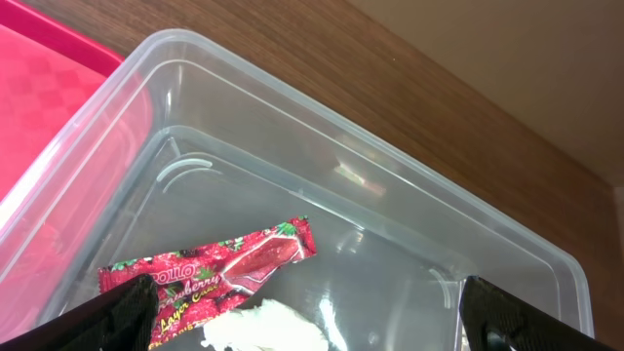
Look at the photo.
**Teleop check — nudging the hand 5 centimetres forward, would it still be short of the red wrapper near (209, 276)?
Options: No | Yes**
Yes

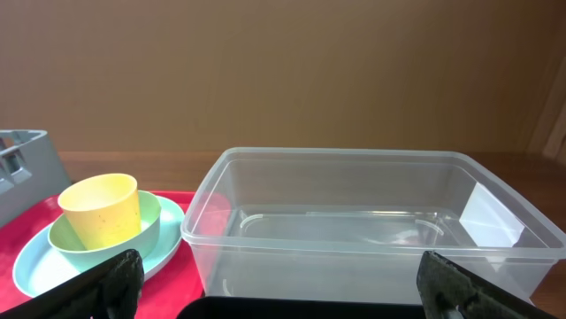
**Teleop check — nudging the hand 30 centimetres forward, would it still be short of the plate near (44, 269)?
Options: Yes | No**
No

